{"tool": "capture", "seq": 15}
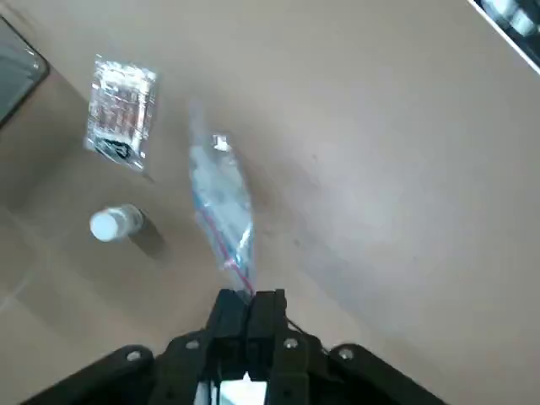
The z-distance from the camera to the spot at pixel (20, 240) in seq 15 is 40.2 cm.
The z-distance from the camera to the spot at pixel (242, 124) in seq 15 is 37.4 cm.
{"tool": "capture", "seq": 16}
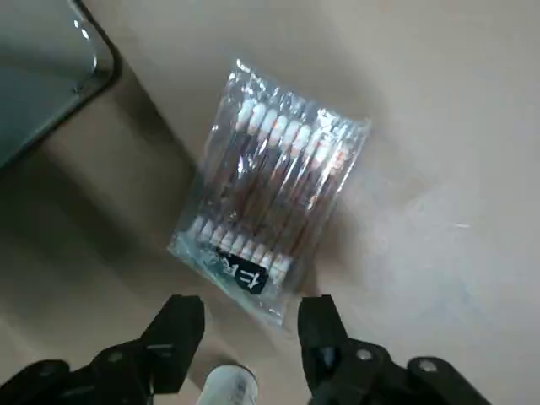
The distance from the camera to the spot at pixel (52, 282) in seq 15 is 40.7 cm.
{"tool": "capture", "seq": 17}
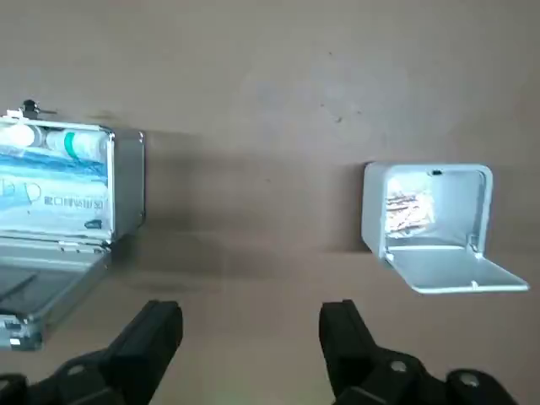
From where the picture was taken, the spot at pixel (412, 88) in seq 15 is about 36.0 cm away.
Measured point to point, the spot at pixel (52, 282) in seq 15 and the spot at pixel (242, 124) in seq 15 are 30.9 cm apart.
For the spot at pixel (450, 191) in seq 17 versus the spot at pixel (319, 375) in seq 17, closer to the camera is the spot at pixel (450, 191) in seq 17.
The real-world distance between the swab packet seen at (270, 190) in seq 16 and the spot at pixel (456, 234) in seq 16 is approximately 9.9 cm.
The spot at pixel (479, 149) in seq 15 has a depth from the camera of 36.4 cm.
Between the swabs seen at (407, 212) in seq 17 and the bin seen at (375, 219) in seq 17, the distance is 11.4 cm.
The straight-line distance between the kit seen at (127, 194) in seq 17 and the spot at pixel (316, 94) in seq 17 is 33.1 cm.
